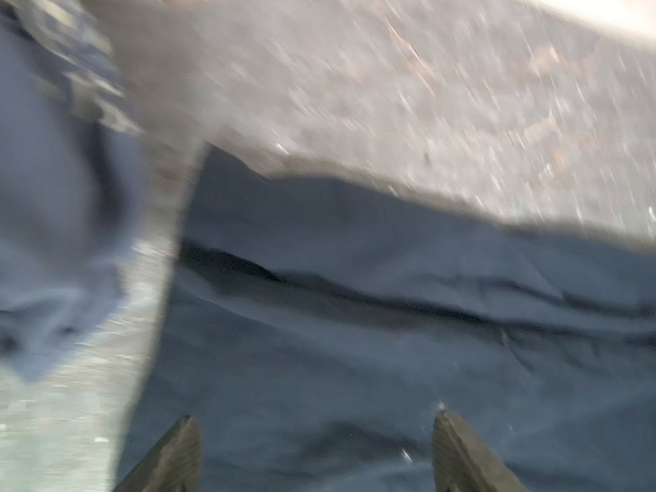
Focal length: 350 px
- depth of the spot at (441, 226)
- It's 279 millimeters away.
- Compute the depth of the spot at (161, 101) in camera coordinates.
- About 241 millimeters from the camera.
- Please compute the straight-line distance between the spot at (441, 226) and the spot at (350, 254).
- Close to 78 millimeters.
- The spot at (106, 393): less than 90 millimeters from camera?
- No.
